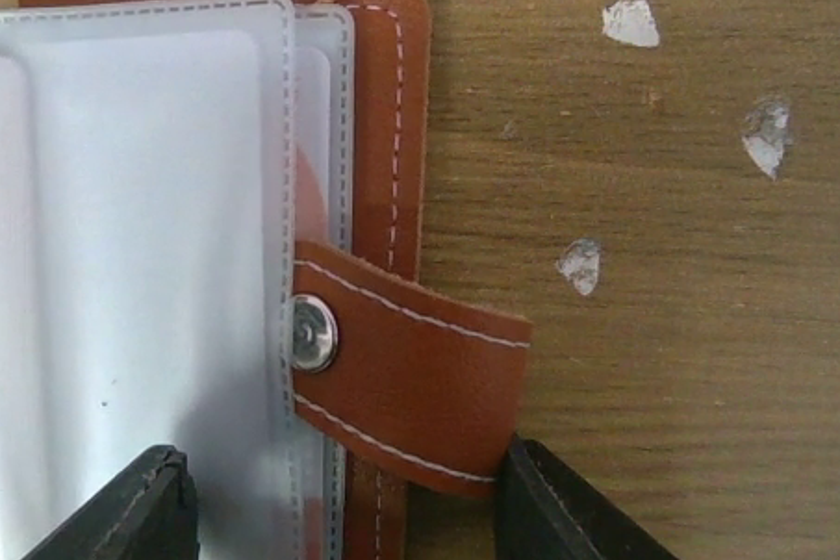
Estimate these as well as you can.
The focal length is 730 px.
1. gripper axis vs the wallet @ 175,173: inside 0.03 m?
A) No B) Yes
A)
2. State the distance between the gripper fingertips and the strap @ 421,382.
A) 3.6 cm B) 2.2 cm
B)
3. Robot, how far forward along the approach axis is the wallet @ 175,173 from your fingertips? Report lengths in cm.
1.3 cm.
